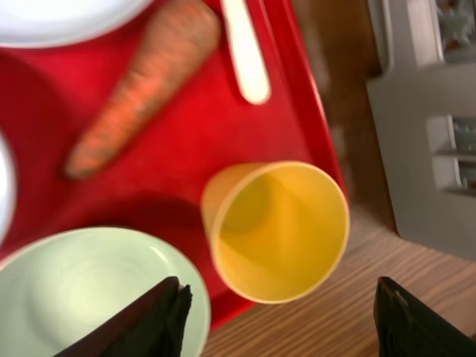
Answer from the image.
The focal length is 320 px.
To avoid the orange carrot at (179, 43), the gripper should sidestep right.
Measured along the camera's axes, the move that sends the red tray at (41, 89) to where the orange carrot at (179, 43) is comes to 80 mm to the right, 25 mm up and 3 mm back.
